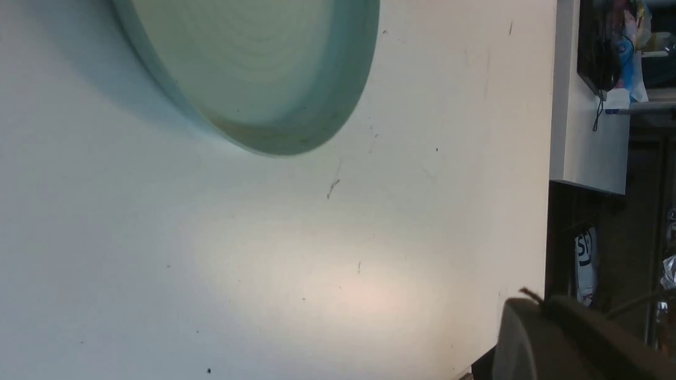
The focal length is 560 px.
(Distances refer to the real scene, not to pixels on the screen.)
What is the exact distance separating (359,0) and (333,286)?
17.2cm

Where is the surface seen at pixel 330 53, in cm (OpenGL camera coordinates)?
(-0.5, 7.8, -32.2)

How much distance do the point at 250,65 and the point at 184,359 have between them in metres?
0.14

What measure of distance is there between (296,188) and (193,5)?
111 millimetres

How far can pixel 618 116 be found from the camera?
1.72 metres

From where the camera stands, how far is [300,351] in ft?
1.04

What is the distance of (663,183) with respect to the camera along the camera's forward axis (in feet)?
7.66

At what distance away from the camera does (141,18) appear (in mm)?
205

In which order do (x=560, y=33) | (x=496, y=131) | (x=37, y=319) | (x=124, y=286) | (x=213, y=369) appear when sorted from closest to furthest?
(x=37, y=319), (x=124, y=286), (x=213, y=369), (x=496, y=131), (x=560, y=33)

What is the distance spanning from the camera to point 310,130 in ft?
0.98

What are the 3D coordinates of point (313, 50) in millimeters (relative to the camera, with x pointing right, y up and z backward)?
(-14, 77, -309)

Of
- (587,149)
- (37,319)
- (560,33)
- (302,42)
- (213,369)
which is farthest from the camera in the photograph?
(587,149)

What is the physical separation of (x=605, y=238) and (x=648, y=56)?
1018mm

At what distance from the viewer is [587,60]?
111.0 cm

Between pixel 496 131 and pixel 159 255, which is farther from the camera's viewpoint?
pixel 496 131

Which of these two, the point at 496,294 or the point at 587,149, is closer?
the point at 496,294

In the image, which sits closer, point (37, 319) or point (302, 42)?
point (37, 319)

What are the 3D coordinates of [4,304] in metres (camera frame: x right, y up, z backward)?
(-0.103, -0.036, -0.171)

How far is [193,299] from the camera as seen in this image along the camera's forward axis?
0.791 feet

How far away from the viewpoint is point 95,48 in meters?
0.19

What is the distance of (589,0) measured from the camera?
111.1 centimetres

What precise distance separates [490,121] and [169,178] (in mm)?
449

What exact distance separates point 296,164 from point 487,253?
376 mm
